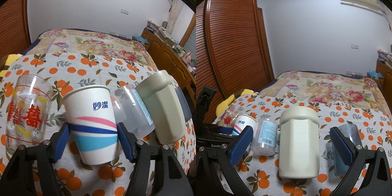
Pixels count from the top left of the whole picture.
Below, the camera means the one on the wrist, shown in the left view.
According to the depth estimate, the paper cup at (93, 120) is 9.2 centimeters from the camera.
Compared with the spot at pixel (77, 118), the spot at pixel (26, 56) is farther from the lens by 9.9 centimeters.
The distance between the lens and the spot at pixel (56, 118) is 13.9 centimeters.
